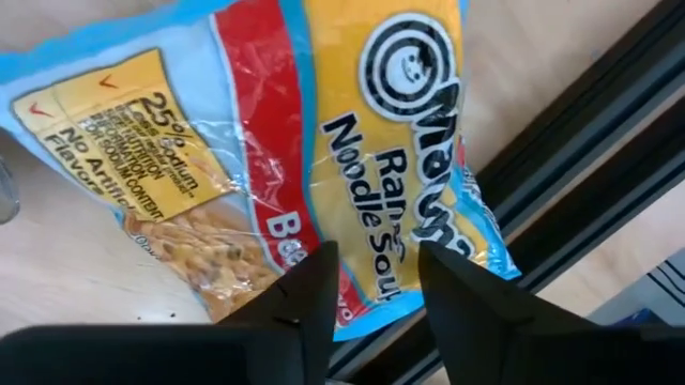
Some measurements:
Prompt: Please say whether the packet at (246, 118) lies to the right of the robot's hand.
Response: no

